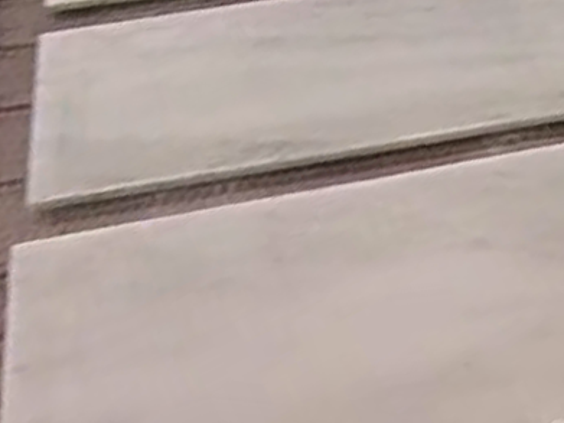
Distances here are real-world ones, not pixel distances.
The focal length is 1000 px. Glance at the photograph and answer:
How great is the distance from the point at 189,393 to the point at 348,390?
0.105m

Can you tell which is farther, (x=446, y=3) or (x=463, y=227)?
(x=446, y=3)

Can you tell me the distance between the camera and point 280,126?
939 millimetres

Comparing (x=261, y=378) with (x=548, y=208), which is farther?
(x=548, y=208)

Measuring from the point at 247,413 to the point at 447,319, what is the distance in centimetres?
16.5

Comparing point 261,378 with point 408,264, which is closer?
point 261,378

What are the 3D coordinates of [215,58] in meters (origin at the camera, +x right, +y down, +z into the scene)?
(-0.067, -0.155, 1.014)

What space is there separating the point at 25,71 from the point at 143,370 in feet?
1.563

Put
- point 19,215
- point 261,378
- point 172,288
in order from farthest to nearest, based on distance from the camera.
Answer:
1. point 19,215
2. point 172,288
3. point 261,378

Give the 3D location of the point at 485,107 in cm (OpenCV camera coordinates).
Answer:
(19.4, -9.9, 94.4)

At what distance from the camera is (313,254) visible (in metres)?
0.770

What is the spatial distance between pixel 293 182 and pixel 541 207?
0.686 feet

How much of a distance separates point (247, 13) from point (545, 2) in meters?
0.314

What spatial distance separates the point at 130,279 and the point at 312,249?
0.458 feet

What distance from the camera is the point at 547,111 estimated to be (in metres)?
0.917

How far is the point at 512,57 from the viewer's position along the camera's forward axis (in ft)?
3.233

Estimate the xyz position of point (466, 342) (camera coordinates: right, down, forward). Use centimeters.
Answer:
(13.2, 9.4, 71.1)

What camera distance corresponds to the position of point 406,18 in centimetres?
102.5

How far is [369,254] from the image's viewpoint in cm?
77.2

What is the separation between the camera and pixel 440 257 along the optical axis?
2.531 ft

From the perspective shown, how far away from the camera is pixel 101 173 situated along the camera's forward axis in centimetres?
88.1

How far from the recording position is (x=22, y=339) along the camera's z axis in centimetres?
74.6

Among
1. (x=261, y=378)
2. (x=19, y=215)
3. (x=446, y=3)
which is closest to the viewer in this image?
(x=261, y=378)
